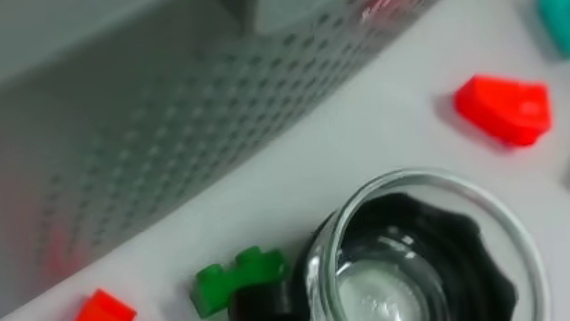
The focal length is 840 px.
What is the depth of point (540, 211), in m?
0.333
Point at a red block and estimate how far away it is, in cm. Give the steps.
Position in the image: (512, 110)
Edge pixels: (455, 105), (550, 117)
Apparent size = sqrt((550 - 455)^2 + (117 - 105)^2) = 96 px
True size ≈ 3.6 cm
Depth = focal length * true size / apparent size = 840 * 3.6 / 96 = 31.5 cm
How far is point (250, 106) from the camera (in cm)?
21.8
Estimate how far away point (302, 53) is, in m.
0.206
